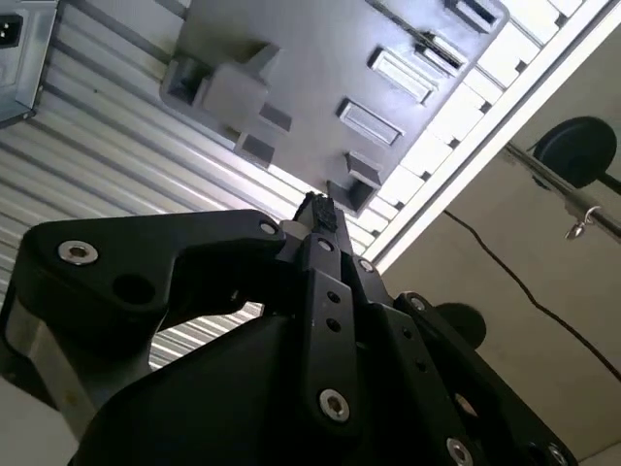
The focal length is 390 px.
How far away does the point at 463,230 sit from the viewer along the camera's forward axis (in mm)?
1308

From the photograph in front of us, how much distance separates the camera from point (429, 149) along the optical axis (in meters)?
0.357

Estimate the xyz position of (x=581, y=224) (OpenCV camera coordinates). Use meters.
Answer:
(0.349, -0.010, 0.487)

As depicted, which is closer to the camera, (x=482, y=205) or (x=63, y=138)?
(x=63, y=138)

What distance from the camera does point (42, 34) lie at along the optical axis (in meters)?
0.303

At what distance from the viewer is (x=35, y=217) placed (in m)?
0.402

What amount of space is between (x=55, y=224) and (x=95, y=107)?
1.069ft

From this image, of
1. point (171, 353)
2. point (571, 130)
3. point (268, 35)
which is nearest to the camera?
point (268, 35)

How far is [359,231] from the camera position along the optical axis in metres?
0.409

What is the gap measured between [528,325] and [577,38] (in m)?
1.531

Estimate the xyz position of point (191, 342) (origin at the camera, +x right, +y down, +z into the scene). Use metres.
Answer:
(-0.154, 0.144, 0.502)

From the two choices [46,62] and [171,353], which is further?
[171,353]

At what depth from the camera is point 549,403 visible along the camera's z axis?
1.851m

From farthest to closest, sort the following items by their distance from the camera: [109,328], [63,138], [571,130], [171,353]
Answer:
[571,130], [171,353], [63,138], [109,328]

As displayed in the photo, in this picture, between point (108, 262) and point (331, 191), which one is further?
point (331, 191)

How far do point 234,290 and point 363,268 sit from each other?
41 mm

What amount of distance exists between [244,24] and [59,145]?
8.30 inches

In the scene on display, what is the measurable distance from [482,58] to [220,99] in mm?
235

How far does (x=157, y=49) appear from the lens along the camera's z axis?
0.316 metres

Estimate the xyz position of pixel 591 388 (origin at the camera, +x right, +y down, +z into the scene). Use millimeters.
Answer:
(1331, 739, 1793)

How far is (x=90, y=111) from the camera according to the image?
34.4cm

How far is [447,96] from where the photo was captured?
1.065 feet

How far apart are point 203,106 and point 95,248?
14.6 cm
